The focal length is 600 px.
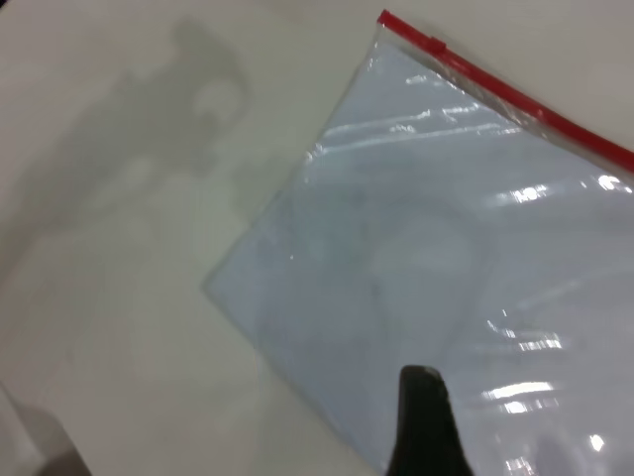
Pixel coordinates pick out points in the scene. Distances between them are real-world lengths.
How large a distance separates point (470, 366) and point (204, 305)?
0.19 m

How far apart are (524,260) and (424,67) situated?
157 mm

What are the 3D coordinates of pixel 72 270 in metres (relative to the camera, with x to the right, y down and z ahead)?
(-0.194, 0.022, 0.493)

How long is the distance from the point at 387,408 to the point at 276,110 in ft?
0.78

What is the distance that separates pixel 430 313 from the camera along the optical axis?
36.1 cm

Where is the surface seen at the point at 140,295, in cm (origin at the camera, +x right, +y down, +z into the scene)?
(-12.9, 3.9, 45.7)

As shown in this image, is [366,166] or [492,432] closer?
[492,432]

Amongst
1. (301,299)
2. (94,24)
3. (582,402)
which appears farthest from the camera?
(94,24)

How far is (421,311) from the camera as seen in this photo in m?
0.36

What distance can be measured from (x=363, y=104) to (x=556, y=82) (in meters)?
0.13

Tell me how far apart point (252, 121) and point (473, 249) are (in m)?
0.20

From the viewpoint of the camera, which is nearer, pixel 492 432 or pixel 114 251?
pixel 492 432

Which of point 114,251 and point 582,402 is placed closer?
point 582,402

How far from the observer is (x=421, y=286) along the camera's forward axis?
370mm

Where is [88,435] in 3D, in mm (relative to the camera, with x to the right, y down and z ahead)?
(-159, 137, 433)

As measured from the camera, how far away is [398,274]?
378 millimetres

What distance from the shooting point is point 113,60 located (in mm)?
557

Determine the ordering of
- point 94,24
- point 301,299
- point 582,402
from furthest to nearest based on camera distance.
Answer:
point 94,24 > point 301,299 > point 582,402

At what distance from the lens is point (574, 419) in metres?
0.31

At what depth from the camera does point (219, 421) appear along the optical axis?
1.294 feet

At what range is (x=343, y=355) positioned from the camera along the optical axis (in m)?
0.38

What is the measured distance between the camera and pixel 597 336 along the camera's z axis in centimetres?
32.1

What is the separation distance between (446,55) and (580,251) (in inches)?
6.53
